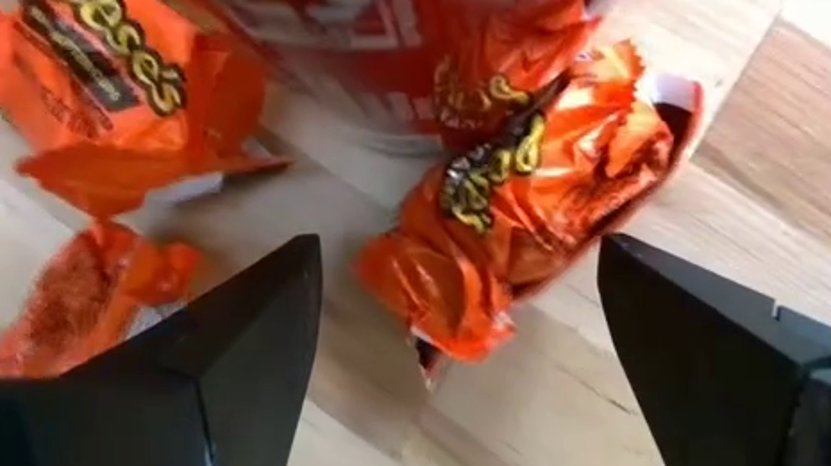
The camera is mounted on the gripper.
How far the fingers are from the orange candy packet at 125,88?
Distance is 6.9 centimetres.

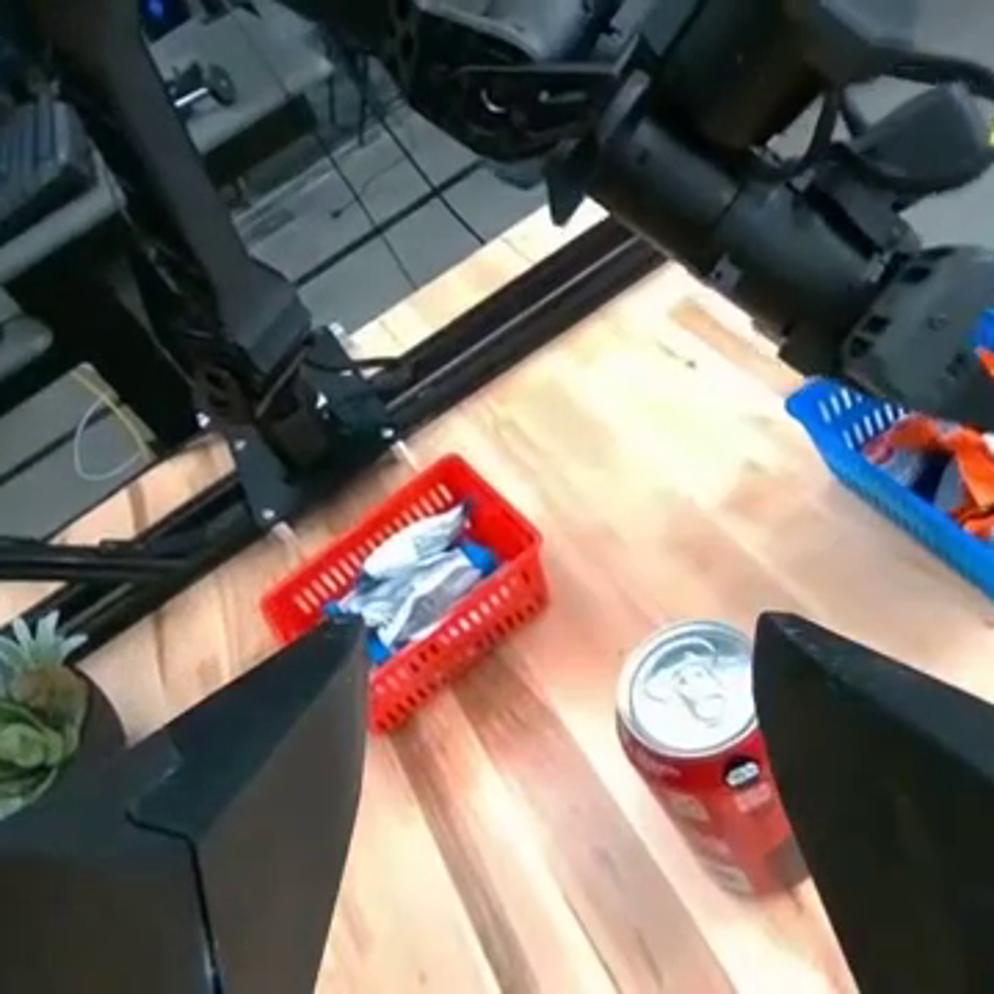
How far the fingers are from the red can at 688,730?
Distance is 21.1 centimetres.

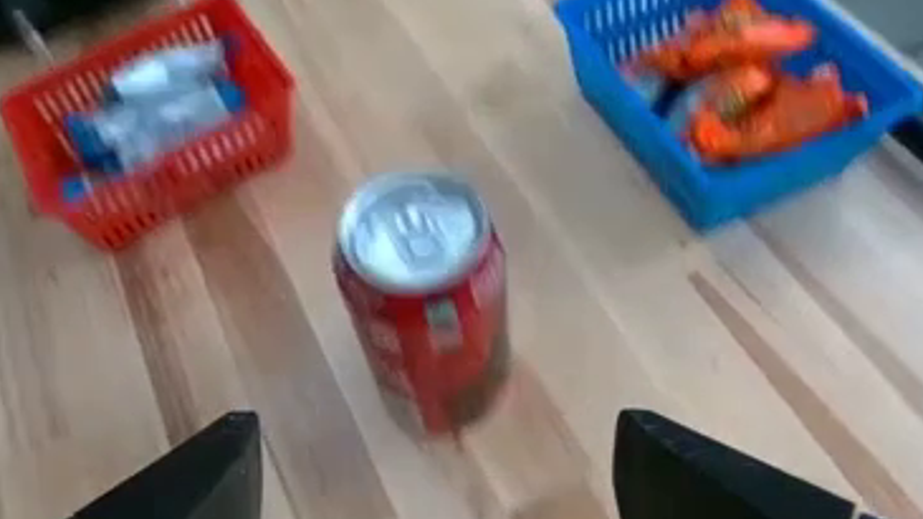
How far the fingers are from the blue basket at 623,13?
Distance is 41.9 centimetres.

